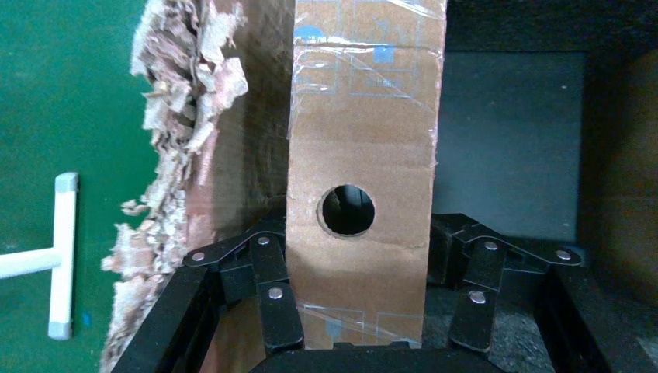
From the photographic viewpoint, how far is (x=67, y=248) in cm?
35.7

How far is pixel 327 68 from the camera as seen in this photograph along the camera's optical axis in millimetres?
117

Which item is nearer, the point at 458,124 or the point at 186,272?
the point at 186,272

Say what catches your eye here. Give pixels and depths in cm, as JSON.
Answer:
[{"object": "cardboard box", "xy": [360, 155], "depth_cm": 11.7}]

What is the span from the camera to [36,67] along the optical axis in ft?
1.140

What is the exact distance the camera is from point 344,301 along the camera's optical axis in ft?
0.393

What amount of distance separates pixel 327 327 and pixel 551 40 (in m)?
0.295

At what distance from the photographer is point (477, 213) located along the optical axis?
312mm

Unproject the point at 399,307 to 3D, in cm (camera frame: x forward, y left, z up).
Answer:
(11.8, -2.4, -4.1)

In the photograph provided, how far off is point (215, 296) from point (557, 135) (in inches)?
12.48

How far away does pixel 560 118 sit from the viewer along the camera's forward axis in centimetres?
29.8

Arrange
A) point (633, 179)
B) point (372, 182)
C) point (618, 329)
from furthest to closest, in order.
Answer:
1. point (633, 179)
2. point (372, 182)
3. point (618, 329)

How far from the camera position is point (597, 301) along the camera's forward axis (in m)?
0.092

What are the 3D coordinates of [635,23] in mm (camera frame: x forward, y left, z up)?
(242, -219, 120)

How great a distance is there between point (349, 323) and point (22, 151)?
42.4cm

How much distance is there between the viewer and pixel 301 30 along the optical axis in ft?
0.386

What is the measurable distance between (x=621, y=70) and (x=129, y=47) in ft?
1.498
